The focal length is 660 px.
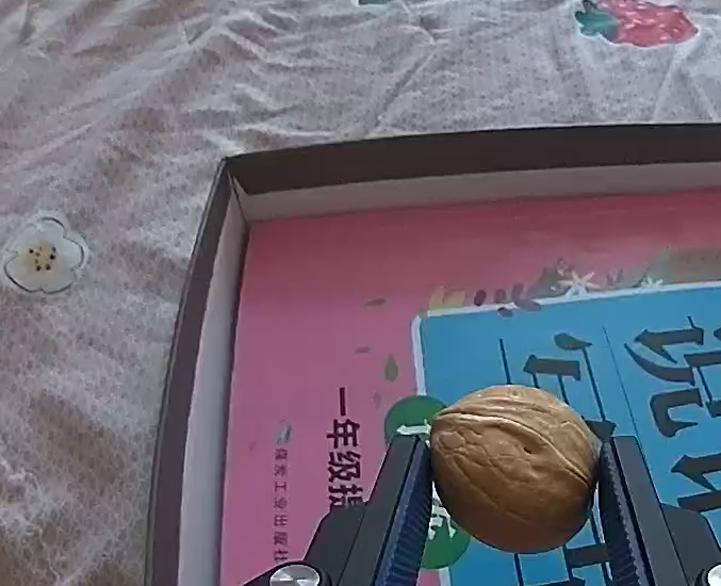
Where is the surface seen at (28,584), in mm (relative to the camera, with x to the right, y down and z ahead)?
(-104, 83, 164)

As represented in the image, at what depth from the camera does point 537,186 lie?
23.3cm

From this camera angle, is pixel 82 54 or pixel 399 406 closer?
pixel 399 406

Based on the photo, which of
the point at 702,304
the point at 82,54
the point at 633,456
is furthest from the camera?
the point at 82,54

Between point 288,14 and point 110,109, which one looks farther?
point 288,14

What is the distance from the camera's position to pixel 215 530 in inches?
6.60

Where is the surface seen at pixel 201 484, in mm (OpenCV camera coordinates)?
(-44, 50, 169)

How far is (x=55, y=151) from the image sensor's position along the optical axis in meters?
0.269

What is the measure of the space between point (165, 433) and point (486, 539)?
0.084 m

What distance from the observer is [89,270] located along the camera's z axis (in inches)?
9.03

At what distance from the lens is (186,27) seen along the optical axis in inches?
12.98

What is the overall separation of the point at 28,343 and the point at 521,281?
0.172 m

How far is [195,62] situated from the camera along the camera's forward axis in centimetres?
30.6

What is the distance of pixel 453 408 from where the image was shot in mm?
122

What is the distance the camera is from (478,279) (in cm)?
21.5

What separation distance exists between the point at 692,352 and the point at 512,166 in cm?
9.2

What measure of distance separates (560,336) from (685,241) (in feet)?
0.215

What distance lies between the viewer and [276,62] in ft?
1.018

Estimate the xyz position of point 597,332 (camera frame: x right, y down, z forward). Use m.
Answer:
(0.073, 0.013, 0.195)

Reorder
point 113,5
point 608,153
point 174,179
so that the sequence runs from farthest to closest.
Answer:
point 113,5 > point 174,179 > point 608,153

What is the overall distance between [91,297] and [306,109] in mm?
128

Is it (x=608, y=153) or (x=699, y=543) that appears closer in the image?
(x=699, y=543)

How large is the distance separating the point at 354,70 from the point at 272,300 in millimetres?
140
